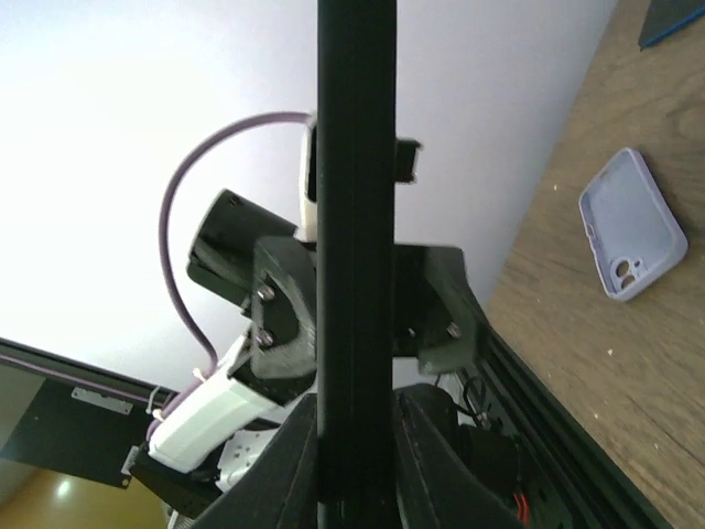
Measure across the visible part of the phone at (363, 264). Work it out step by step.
Physical size ≈ 1.2 cm
Edges: (318, 264), (391, 264)
Apparent size = 391 − 318 = 73 px
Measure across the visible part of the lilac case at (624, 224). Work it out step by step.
Physical size ≈ 8.0 cm
Edges: (589, 244), (665, 202)
Apparent size = √((665 − 589)² + (244 − 202)²) = 87 px
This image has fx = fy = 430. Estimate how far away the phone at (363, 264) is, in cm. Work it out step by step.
Distance from the camera = focal length × physical size ÷ apparent size = 430 × 1.2 ÷ 73 = 7.1 cm
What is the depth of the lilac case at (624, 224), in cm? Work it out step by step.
Distance from the camera = focal length × physical size ÷ apparent size = 430 × 8.0 ÷ 87 = 39.5 cm
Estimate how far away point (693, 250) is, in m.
0.317
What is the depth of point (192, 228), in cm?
66.9
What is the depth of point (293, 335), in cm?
20.3
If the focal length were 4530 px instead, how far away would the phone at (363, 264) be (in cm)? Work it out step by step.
Distance from the camera = focal length × physical size ÷ apparent size = 4530 × 1.2 ÷ 73 = 74.5 cm
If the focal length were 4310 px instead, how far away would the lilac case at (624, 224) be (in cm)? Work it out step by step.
Distance from the camera = focal length × physical size ÷ apparent size = 4310 × 8.0 ÷ 87 = 396.3 cm
